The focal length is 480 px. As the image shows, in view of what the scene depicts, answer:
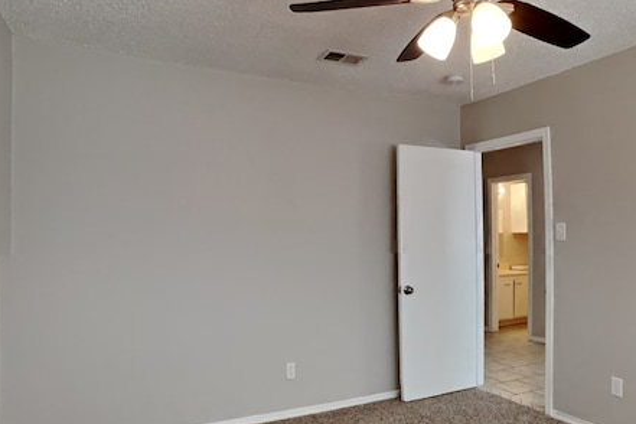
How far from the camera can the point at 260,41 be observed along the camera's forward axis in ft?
9.69

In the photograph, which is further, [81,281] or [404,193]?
[404,193]

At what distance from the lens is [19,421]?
9.02 feet

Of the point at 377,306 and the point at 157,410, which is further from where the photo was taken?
the point at 377,306

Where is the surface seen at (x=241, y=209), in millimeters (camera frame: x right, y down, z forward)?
(-526, -9, 3396)

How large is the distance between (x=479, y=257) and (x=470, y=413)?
1309mm

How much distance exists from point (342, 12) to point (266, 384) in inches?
96.3

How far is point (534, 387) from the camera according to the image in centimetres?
401

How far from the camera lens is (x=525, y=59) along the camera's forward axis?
10.4 feet

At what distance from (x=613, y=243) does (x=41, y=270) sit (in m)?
3.49

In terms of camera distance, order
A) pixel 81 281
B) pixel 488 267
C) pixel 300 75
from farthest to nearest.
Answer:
pixel 488 267 → pixel 300 75 → pixel 81 281

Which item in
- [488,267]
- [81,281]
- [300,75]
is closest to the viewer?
[81,281]

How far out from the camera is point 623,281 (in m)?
2.93

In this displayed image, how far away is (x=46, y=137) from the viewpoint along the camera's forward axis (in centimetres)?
293

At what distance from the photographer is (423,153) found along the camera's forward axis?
12.7ft

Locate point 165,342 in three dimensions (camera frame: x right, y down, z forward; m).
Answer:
(-0.99, 0.85, 3.13)

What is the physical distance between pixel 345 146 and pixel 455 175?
3.17 ft

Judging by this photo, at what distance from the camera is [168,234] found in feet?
10.4

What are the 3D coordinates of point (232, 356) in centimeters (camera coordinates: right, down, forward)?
(-59, 101, 331)

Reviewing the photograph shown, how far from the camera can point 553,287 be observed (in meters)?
3.35

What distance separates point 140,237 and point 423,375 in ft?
7.73

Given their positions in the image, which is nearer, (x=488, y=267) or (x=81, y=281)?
(x=81, y=281)

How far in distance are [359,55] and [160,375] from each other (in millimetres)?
2419
